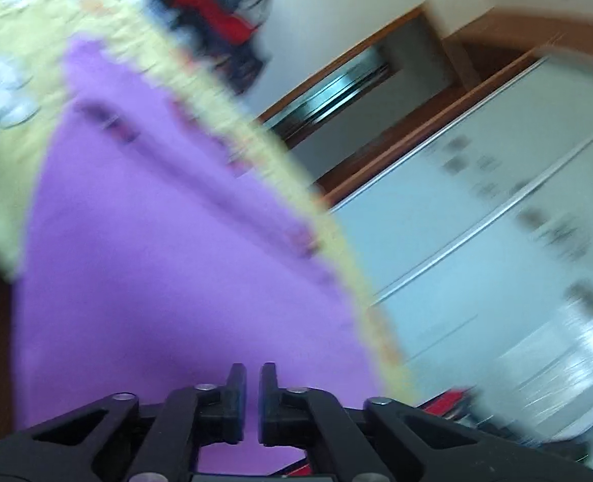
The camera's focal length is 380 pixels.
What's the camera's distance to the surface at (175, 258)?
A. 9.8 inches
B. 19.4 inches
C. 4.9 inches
A
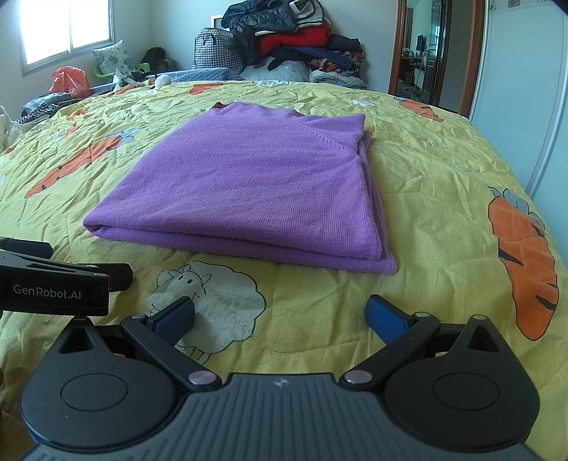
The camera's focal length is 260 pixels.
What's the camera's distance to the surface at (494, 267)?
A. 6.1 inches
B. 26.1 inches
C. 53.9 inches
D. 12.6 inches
A
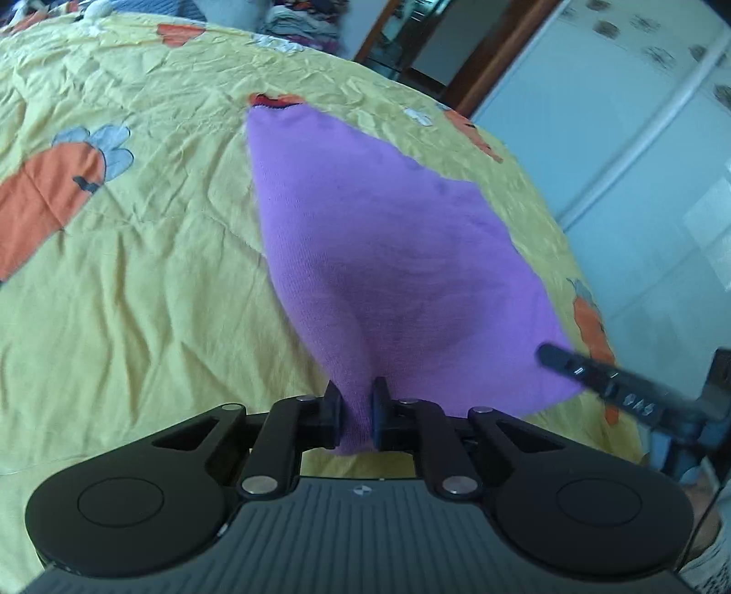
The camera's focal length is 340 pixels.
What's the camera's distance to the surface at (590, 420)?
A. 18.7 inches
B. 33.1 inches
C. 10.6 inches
C
